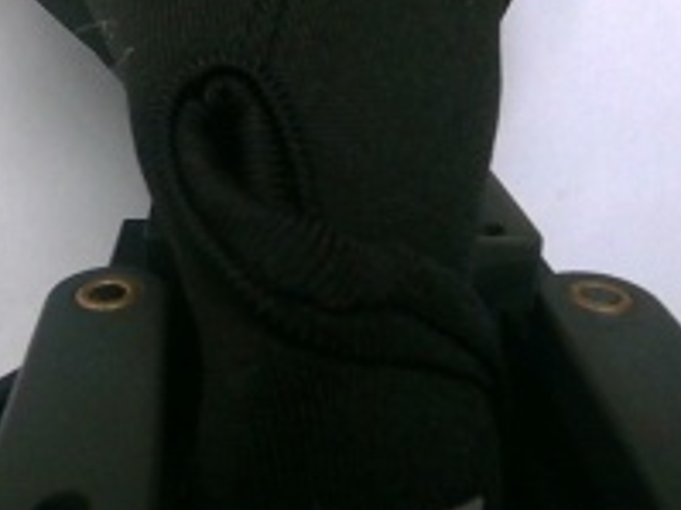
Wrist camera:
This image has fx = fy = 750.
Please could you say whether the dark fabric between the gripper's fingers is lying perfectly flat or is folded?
Folded and bunched
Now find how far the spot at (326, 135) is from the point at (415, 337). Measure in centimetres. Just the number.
2.0
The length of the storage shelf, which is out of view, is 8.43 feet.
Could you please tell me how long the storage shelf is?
The storage shelf is 8.43 feet long.
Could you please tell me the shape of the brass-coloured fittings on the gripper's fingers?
Round rings
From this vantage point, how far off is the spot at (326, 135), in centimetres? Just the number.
6.8
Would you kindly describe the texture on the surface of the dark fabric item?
It has a fine, ribbed knit texture with visible stitching along its edges.
